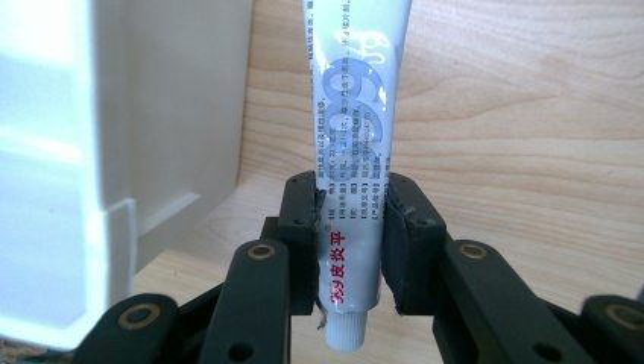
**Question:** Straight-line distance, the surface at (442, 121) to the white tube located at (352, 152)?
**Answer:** About 12.4 cm

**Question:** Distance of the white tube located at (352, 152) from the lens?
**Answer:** About 8.6 cm

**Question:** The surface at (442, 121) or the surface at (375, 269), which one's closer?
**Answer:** The surface at (375, 269)

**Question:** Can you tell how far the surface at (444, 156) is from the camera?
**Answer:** About 19.5 cm

